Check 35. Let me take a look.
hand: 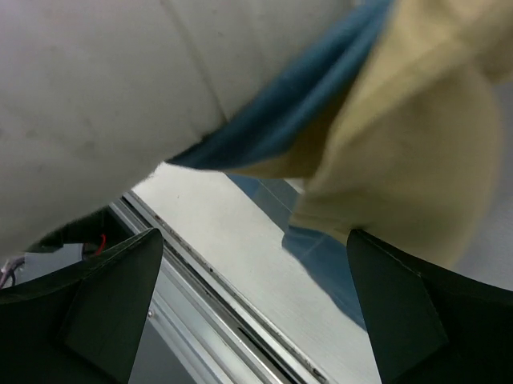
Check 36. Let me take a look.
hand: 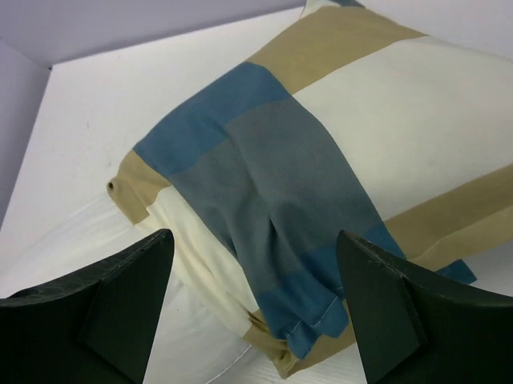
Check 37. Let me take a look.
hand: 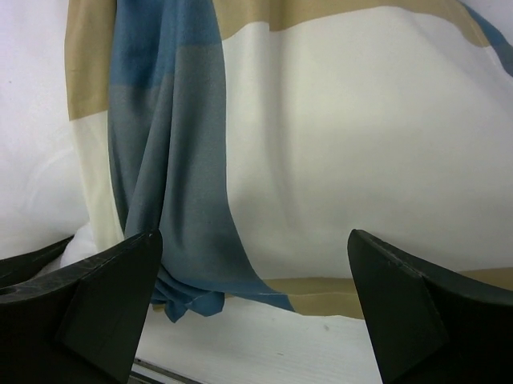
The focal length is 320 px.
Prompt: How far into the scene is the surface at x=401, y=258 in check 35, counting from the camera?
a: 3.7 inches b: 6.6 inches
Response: a

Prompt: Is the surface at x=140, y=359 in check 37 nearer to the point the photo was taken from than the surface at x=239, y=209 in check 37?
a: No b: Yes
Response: a

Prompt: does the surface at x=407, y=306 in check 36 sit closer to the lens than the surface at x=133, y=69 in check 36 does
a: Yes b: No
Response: a

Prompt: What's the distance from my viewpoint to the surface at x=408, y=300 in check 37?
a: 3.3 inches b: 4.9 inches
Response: a

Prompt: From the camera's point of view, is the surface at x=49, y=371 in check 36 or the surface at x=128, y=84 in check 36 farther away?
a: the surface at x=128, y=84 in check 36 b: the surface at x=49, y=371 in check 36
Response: a

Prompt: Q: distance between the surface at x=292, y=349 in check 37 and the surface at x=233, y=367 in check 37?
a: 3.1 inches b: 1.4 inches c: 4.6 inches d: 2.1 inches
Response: a

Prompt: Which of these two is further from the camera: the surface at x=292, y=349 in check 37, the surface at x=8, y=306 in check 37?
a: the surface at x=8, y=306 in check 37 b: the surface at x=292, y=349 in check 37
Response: b

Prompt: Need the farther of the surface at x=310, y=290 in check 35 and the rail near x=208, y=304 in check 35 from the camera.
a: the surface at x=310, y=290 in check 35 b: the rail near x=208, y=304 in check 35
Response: b

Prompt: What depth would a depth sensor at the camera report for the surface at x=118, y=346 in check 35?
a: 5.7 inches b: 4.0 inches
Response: b

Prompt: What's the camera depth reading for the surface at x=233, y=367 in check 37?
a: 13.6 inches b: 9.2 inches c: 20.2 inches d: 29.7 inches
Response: a

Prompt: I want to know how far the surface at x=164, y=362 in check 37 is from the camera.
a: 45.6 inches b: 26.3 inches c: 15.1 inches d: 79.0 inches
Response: c

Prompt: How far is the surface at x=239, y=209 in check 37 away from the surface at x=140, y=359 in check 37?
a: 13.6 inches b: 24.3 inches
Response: a

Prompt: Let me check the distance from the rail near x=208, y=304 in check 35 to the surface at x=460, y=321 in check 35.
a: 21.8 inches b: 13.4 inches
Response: b

